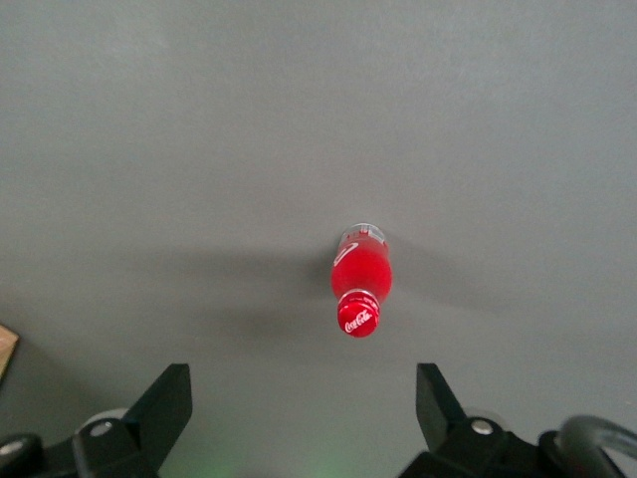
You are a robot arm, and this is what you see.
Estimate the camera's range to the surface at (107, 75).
It's 40.2 cm away.

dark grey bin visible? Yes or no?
No

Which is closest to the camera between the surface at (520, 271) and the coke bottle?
The coke bottle is closest.

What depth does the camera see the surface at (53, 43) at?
39.9 cm, roughly.

